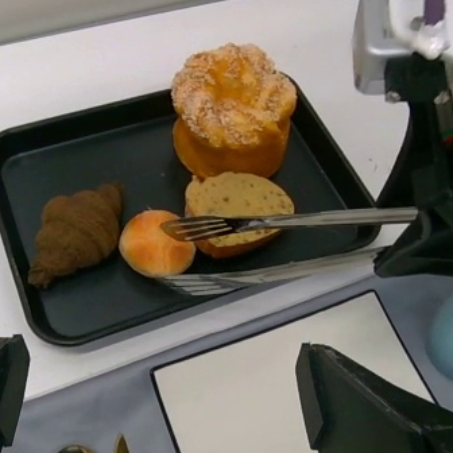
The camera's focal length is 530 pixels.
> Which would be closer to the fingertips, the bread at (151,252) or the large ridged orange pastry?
the bread
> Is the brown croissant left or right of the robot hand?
left
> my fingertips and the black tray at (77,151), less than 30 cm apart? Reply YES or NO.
NO
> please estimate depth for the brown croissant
44.8 cm
